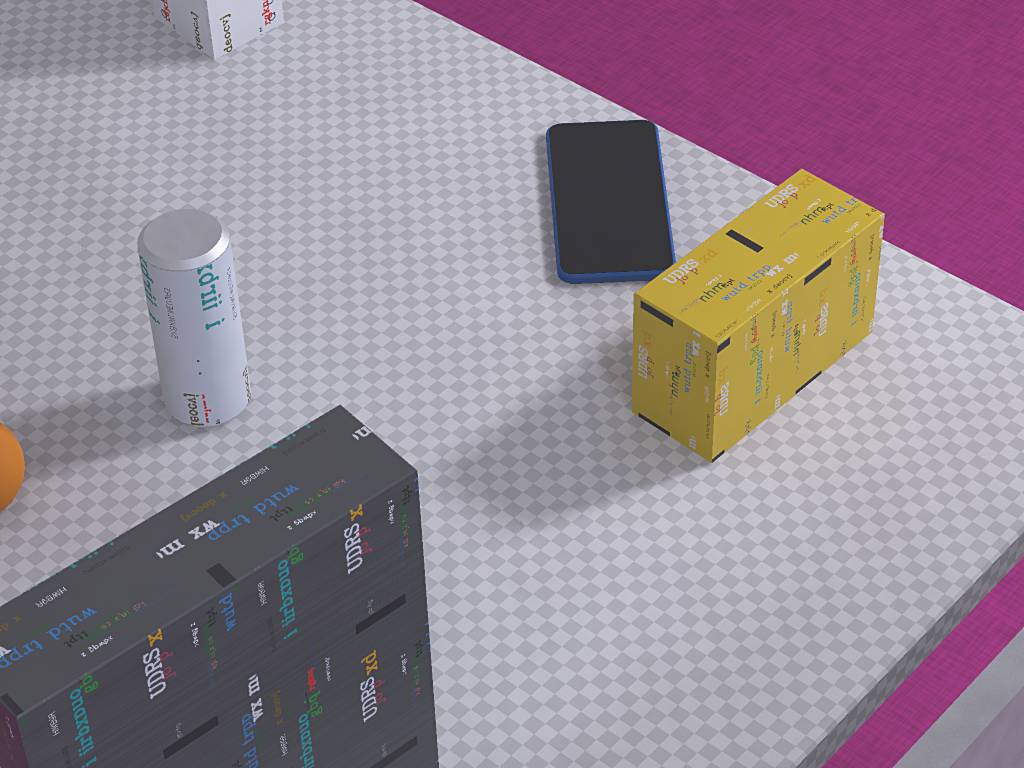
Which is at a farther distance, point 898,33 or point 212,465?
point 898,33

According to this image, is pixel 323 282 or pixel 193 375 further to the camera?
pixel 323 282

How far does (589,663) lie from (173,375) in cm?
30.9

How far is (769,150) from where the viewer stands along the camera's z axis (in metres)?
3.169

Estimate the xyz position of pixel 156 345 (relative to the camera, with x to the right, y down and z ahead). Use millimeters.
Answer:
(-210, -23, 1467)

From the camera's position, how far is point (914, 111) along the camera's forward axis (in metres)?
3.219

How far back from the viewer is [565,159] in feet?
5.455

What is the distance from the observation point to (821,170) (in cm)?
313.8

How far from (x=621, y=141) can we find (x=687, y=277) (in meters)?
0.256

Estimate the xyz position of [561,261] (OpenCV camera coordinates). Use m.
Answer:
(0.032, -0.078, 1.589)

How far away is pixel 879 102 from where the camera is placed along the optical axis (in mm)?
3234

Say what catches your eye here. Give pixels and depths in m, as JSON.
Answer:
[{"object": "box", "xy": [755, 313], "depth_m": 1.419}, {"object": "phone", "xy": [609, 202], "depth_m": 1.630}]

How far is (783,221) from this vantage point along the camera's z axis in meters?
1.475

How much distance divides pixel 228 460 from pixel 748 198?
400 millimetres

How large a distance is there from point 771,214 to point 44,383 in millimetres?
457

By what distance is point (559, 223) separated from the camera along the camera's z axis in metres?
1.616

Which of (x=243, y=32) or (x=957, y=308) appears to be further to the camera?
(x=243, y=32)

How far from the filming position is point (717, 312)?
55.89 inches
